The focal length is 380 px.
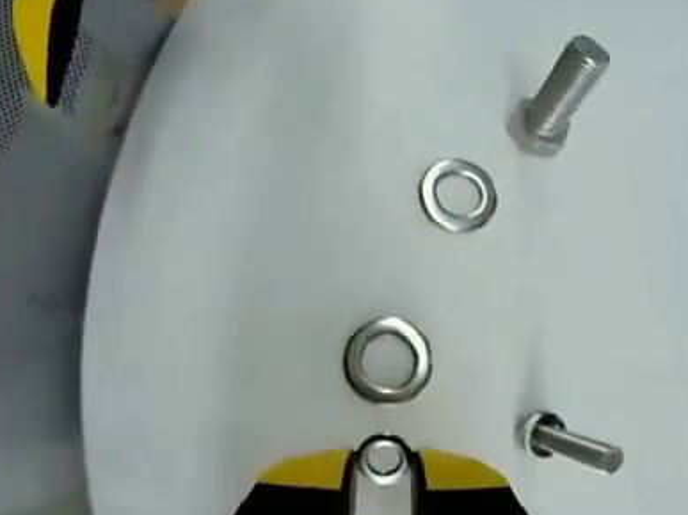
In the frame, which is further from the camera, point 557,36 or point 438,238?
point 557,36

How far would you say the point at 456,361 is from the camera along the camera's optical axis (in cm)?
14.7

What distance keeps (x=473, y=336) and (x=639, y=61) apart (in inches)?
9.90

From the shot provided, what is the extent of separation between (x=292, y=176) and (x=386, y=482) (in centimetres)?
13.7

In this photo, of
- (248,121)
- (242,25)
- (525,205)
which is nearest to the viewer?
(525,205)

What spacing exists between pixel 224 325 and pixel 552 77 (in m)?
0.180

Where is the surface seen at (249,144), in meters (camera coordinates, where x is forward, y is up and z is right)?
(0.182, 0.058, -0.048)

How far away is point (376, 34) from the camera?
198 millimetres

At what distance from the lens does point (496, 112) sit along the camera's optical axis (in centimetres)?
17.8

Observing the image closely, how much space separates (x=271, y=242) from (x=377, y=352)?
6.7 centimetres

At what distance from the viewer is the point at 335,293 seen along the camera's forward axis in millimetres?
158

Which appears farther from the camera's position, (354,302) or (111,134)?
(111,134)

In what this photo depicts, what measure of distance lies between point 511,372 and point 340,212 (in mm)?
102

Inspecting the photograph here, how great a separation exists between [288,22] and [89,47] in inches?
5.18

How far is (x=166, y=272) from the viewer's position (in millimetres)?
167

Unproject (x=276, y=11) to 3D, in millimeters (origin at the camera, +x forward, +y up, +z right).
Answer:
(212, 166, -47)

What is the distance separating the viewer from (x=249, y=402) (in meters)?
0.148

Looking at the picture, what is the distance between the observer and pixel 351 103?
184 mm

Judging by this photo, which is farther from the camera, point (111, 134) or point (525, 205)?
point (111, 134)

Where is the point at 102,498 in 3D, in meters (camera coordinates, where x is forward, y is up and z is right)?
(0.138, -0.123, -0.132)

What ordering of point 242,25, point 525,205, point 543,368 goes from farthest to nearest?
point 242,25
point 525,205
point 543,368

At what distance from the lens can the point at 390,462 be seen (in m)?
0.119

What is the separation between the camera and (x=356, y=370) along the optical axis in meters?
0.147
